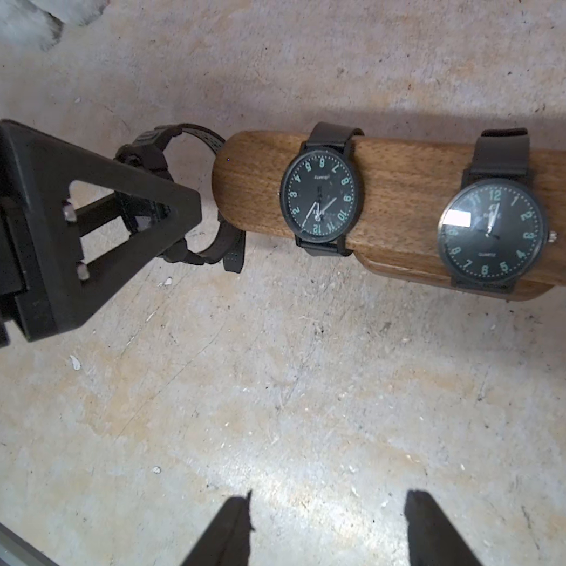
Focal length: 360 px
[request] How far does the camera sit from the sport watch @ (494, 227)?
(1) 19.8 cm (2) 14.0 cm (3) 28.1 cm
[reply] 2
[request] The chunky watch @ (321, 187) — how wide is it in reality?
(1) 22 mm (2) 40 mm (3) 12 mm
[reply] 2
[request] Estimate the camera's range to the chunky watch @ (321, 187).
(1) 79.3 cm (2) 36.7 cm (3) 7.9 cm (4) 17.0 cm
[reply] 4
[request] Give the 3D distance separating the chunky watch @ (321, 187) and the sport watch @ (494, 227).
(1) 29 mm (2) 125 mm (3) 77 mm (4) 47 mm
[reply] 3
